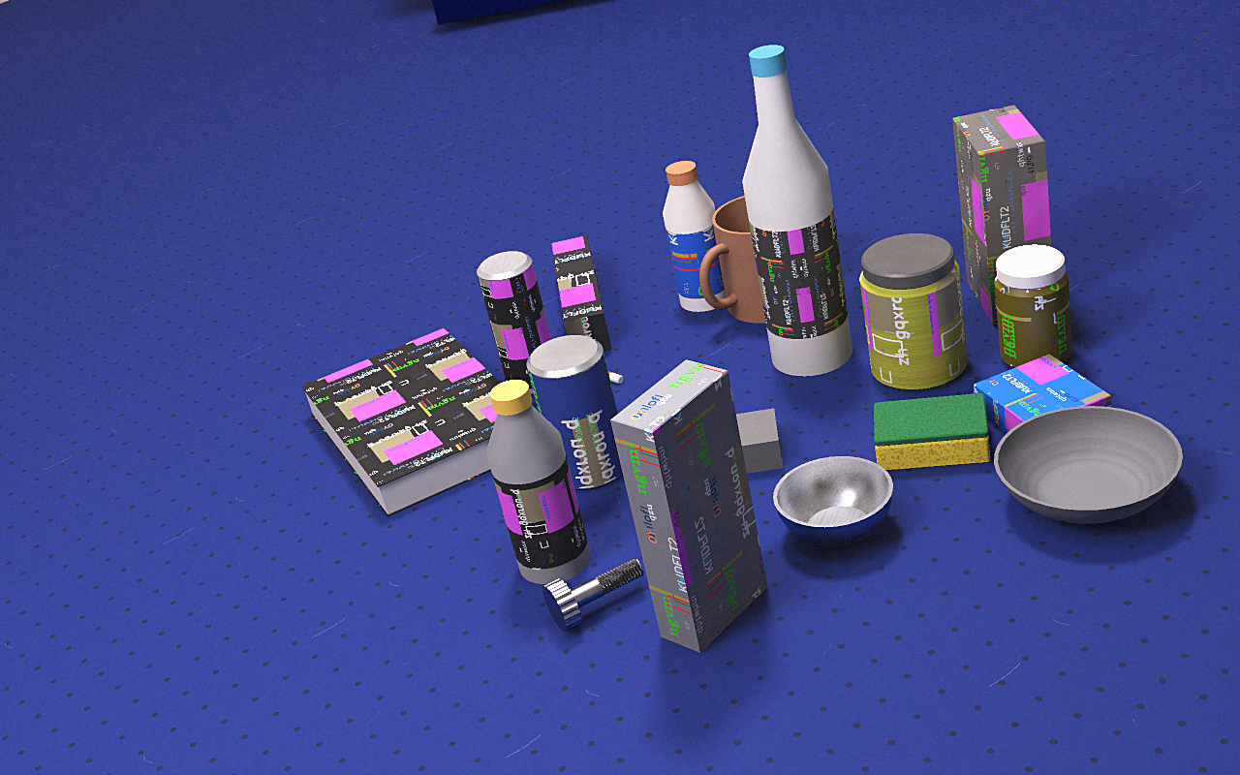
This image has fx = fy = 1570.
From the lens, the bowl located at (1088, 463) is about 4.1ft away.
The camera depth at the spot at pixel (1062, 471) is 4.1ft.
In this photo, of the bottle located at (793, 232) and the spot at pixel (529, 240), the one closer to the camera is the bottle located at (793, 232).
From where the picture was taken, the sponge located at (931, 432) is about 4.2ft away.
The spot at pixel (683, 254) has a depth from the camera of 5.1ft.
Along the camera's viewing axis, the spot at pixel (1098, 564) is 3.8ft out.
In camera coordinates, the spot at pixel (538, 329) has a depth of 4.9ft.
